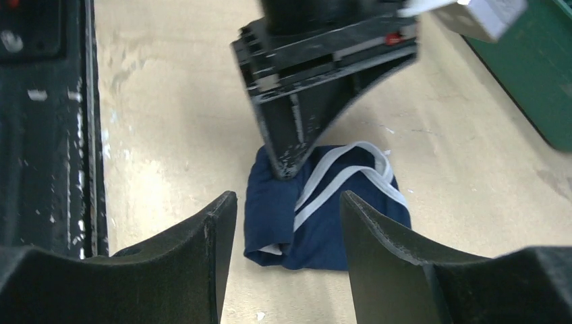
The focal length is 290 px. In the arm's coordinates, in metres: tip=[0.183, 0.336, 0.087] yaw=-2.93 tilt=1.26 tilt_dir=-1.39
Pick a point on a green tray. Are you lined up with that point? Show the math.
Green tray: at (527, 60)
Going straight down, the gripper lands at: (282, 216)
Gap right in the picture ≈ 0.213 m
Gap up in the picture ≈ 0.138 m
Picture right, in the arm's axes = (cos(yaw), sin(yaw)) = (cos(-2.93), sin(-2.93)) = (-0.978, -0.210)
Picture up, in the arm's axes = (-sin(yaw), cos(yaw)) = (0.210, -0.978)
Move = gap right · picture right + gap up · picture up = 0.213 · (-0.978, -0.210) + 0.138 · (0.210, -0.978) = (-0.179, -0.180) m
Target = tip + move = (0.183, 0.336) + (-0.179, -0.180) = (0.004, 0.156) m
Length of the move = √((-0.179)² + (-0.180)²) = 0.254 m
Lined up (within 0.02 m)? 0.254 ≥ 0.02, so no
